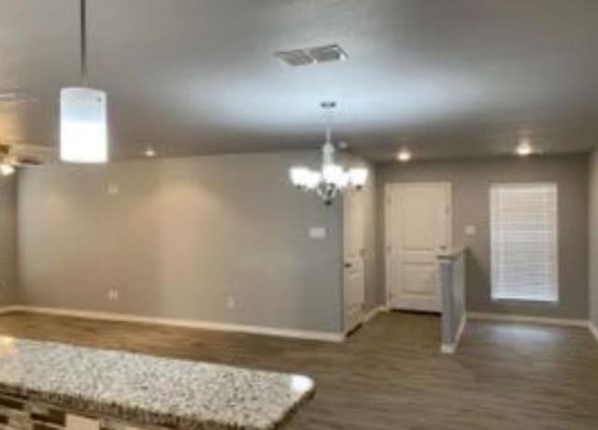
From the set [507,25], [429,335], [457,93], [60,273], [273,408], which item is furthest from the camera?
[60,273]

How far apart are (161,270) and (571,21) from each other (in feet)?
20.8

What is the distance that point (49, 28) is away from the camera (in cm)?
235

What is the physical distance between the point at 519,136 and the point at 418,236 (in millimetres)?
2857

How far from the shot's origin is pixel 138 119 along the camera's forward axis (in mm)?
4523

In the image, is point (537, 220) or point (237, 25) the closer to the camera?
point (237, 25)

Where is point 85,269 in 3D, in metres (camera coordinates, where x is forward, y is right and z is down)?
(7.88, -3.41, 0.87)

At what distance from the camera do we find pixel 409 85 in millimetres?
3289

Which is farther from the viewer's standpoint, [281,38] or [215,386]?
[281,38]

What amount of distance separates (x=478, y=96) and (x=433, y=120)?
2.97ft

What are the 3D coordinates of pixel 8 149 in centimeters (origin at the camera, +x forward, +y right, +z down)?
(653, -384, -87)

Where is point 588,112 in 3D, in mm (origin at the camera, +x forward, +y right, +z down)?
(4180, 2451, -867)

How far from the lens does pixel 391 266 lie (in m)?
8.27

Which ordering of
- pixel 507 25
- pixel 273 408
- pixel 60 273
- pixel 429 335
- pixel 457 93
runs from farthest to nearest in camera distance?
1. pixel 60 273
2. pixel 429 335
3. pixel 457 93
4. pixel 507 25
5. pixel 273 408

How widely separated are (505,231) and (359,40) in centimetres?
600

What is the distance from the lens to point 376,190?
27.3 feet

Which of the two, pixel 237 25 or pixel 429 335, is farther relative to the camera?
pixel 429 335

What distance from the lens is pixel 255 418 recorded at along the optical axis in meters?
1.12

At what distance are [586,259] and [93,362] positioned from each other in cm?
742

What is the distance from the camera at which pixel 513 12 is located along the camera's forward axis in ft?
6.95

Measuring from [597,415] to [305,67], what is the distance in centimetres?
356

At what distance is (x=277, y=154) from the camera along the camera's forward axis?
261 inches

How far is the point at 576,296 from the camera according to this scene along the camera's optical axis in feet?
23.7
